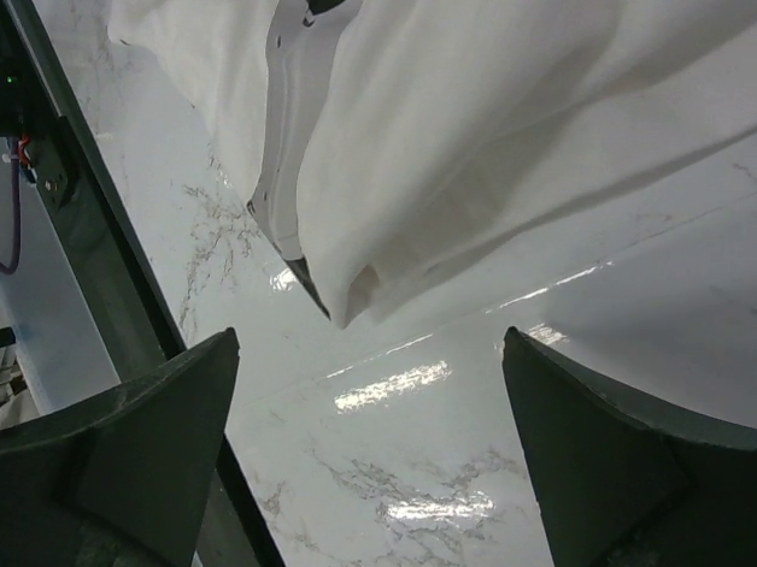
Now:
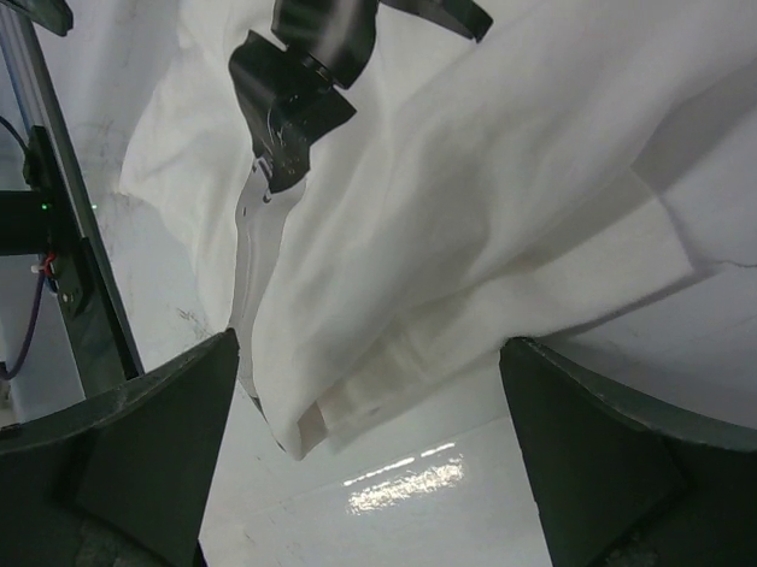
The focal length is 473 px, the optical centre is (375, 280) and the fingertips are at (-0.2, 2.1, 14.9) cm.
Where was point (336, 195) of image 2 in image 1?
[408, 1]
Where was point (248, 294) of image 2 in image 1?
[285, 143]
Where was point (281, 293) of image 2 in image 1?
[336, 129]
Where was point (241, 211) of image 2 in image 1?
[274, 41]
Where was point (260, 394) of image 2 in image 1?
[307, 254]
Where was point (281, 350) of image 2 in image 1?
[334, 201]
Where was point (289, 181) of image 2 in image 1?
out of view
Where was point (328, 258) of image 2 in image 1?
[400, 80]
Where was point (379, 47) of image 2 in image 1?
out of view
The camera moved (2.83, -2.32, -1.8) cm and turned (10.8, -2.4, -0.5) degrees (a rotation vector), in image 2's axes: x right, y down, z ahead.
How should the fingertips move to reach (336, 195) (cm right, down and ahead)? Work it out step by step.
Same point in image 1: (408, 1)
Lens distortion: small
With the camera's turn undone = (408, 1) rotated by (-10.8, 2.4, 0.5) degrees = (426, 110)
Parallax in x = 426 - 336 = 90 px
Pixels from centre = 426 - 375 = 51 px
Depth = (focal length * move right - pixels from centre * move ahead) / parallax = (473 * 2.83 - 51 * (-1.8)) / 90 = (1338.59 - (-91.8)) / 90 = 1430.39 / 90 = 15.9 cm
Right of the camera = (x - centre x) * depth / focal length = (336 - 375) * 15.9 / 473 = -1.3 cm
Down from the camera = (y - centre y) * depth / focal length = (195 - 280) * 15.9 / 473 = -2.9 cm
From the fingertips = (right, down, depth) - fingertips = (-1.3, -2.9, 15.9) - (-0.2, 2.1, 14.9) = (-1.1, -5.0, 1.0) cm
Between the fingers? no
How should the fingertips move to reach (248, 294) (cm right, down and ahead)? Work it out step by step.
Same point in image 1: (285, 143)
Lens distortion: small
With the camera's turn undone = (285, 143) rotated by (-10.8, 2.4, 0.5) degrees = (309, 236)
Parallax in x = 309 - 248 = 61 px
Pixels from centre = 309 - 375 = -66 px
Depth = (focal length * move right - pixels from centre * move ahead) / parallax = (473 * 2.83 - (-66) * (-1.8)) / 61 = (1338.59 - 118.8) / 61 = 1219.79 / 61 = 20.0 cm
Right of the camera = (x - centre x) * depth / focal length = (248 - 375) * 20.0 / 473 = -5.4 cm
Down from the camera = (y - centre y) * depth / focal length = (294 - 280) * 20.0 / 473 = 0.6 cm
From the fingertips = (right, down, depth) - fingertips = (-5.4, 0.6, 20.0) - (-0.2, 2.1, 14.9) = (-5.2, -1.5, 5.1) cm
Between the fingers? no
